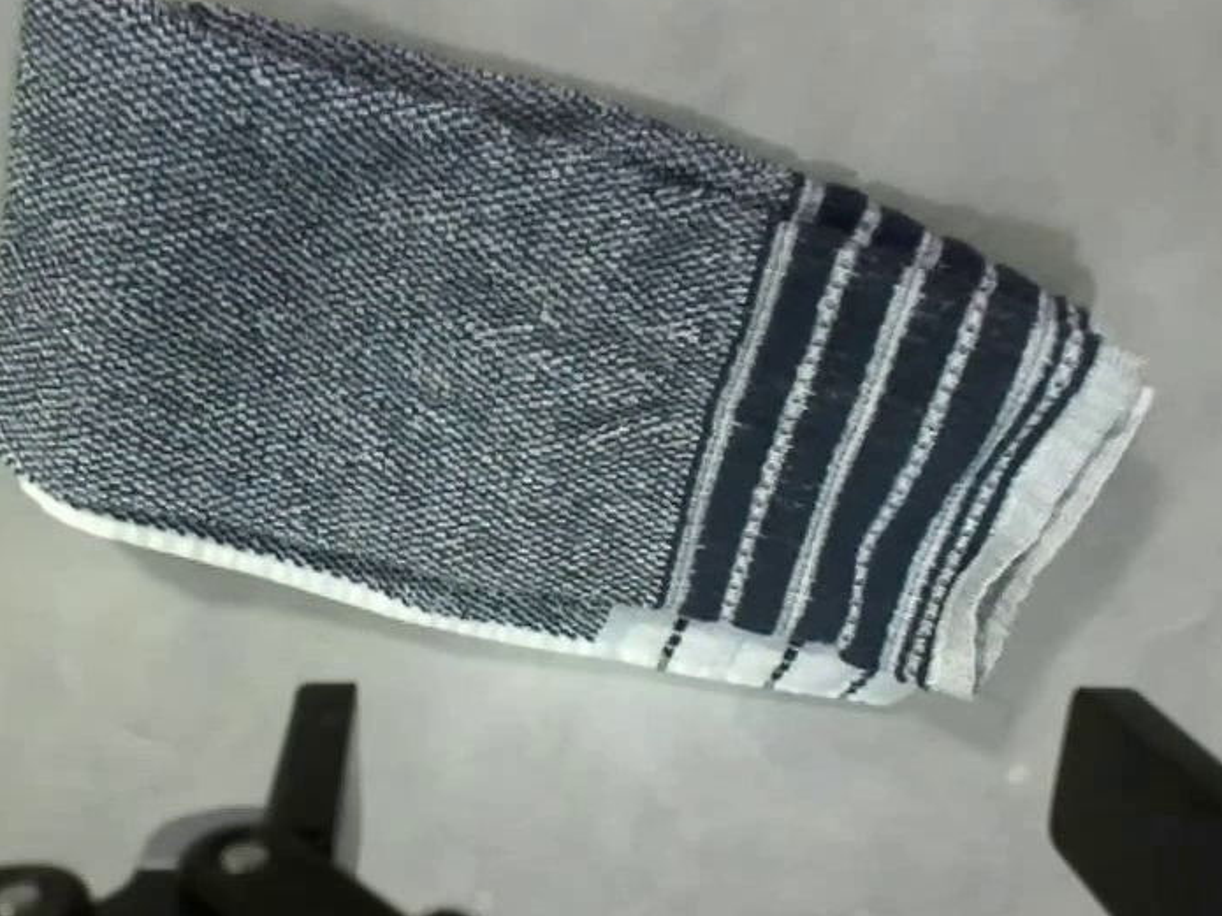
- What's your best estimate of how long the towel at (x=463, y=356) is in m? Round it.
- around 0.33 m
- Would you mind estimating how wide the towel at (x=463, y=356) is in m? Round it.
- around 0.17 m
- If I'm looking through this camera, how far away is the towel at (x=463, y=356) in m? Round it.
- around 0.38 m
